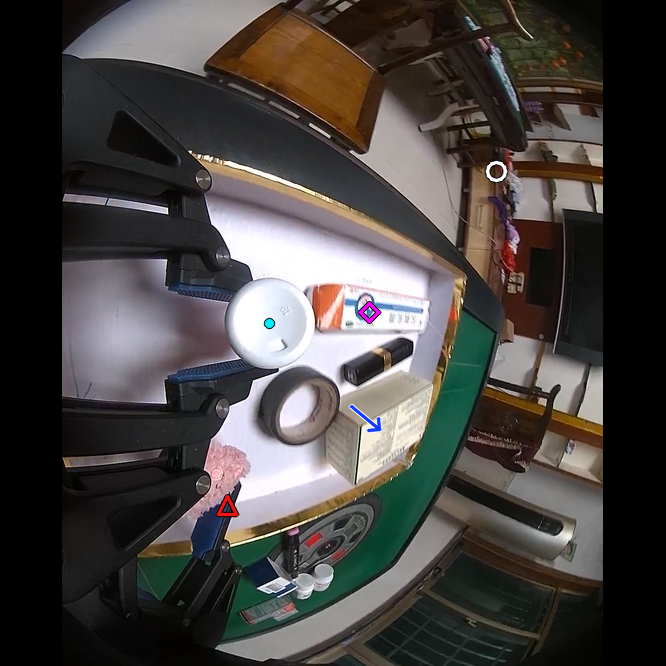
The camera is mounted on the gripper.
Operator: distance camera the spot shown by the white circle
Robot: It's about 1.455 m away.
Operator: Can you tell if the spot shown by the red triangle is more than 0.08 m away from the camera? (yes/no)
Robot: Yes
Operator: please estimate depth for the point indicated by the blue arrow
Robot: Close to 0.183 m.
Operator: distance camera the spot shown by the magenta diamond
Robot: It's about 0.176 m away.
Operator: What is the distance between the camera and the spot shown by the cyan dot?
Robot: Roughly 0.071 m.
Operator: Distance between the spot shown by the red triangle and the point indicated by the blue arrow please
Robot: I get 0.122 m.
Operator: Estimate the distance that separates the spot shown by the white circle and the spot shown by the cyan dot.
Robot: Around 2.330 m, point to point.
